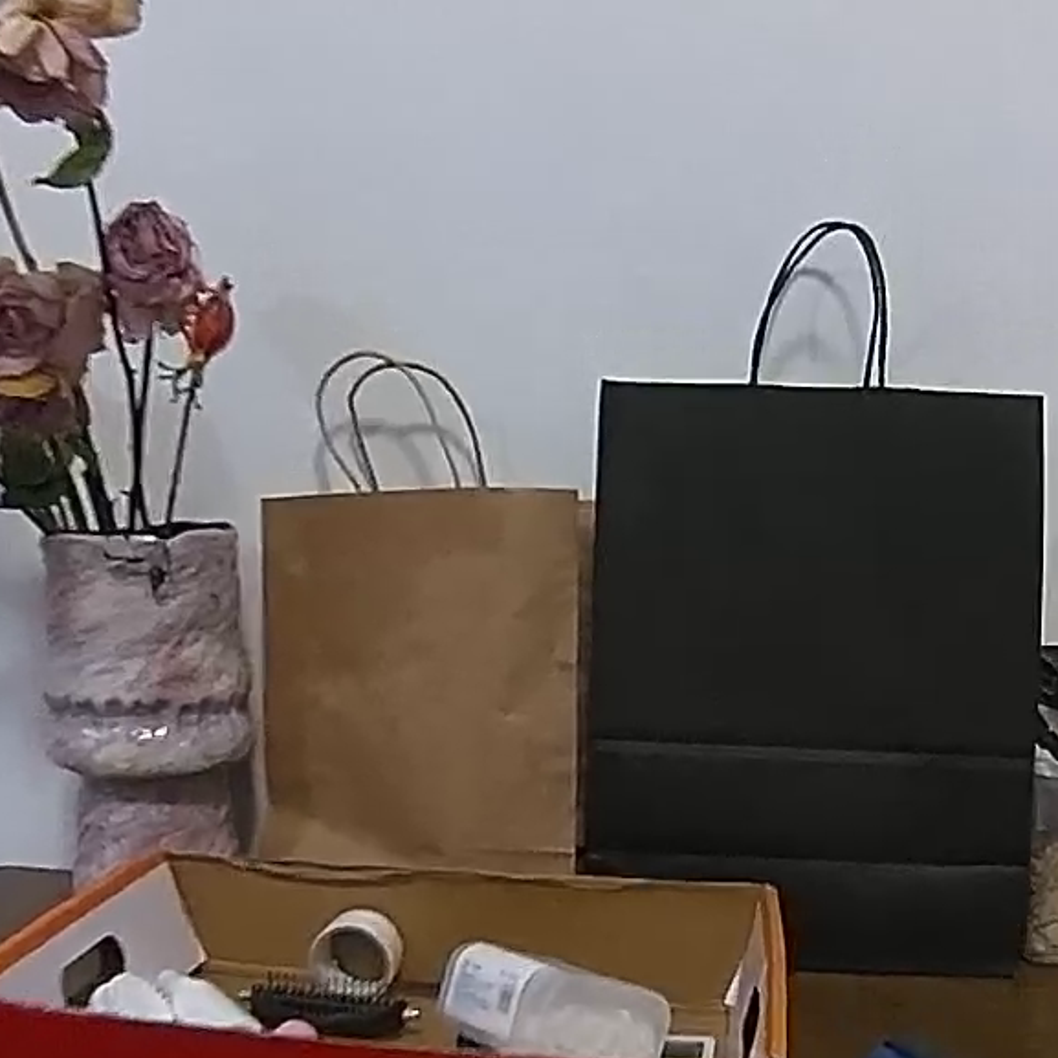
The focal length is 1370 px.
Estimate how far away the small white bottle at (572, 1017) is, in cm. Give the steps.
Physical size: about 9.8 cm
Opposite edges: (441, 982), (662, 1042)
Size in pixels = sqrt((662 - 441)^2 + (1042 - 982)^2) = 229 px
Depth = focal length * physical size / size in pixels = 1370 * 9.8 / 229 = 58.6 cm
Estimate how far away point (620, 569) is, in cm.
74.1
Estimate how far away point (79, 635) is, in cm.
80.0
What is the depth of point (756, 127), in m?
0.778
